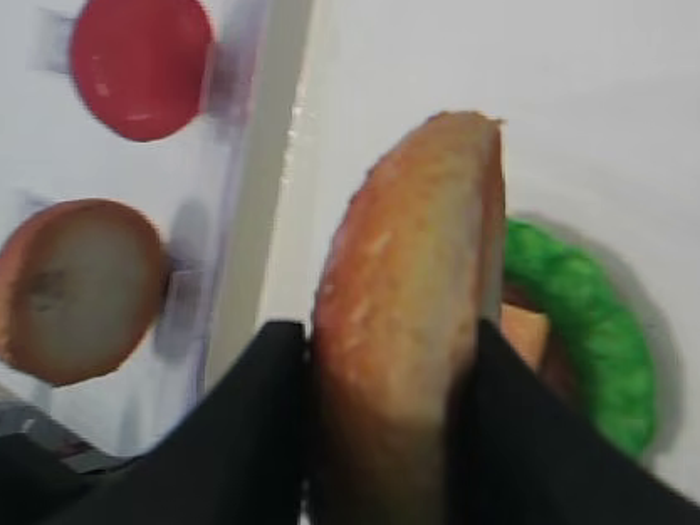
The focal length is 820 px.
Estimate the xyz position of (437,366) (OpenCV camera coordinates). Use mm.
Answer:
(10, 12, 99)

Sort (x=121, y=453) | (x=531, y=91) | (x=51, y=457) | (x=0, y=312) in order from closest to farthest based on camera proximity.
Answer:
(x=531, y=91)
(x=0, y=312)
(x=121, y=453)
(x=51, y=457)

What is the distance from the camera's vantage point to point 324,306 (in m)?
0.110

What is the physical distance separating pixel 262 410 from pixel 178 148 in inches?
14.90

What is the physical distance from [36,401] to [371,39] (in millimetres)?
319

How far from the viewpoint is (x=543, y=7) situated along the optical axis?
1.074 ft

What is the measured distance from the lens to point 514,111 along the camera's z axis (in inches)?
13.29

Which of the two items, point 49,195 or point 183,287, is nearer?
point 183,287

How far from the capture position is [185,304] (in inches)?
17.47

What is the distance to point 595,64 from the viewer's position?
316 millimetres

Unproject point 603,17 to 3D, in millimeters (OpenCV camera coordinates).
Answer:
(99, -96, 313)

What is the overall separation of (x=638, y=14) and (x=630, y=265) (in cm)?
9.7

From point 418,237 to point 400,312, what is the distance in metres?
0.010

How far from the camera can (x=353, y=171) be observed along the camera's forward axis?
38.7cm

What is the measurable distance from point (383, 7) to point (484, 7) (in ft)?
0.170

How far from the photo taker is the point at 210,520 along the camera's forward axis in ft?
0.231

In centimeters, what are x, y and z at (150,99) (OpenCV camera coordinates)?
(-9.4, -7.7, 38.5)

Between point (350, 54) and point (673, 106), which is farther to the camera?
point (350, 54)

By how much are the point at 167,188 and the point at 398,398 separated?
0.380m

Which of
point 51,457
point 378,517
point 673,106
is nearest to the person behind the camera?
point 378,517

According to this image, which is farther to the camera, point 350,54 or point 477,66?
point 350,54

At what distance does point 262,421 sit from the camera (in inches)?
3.54

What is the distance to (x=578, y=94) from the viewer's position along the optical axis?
0.321 metres
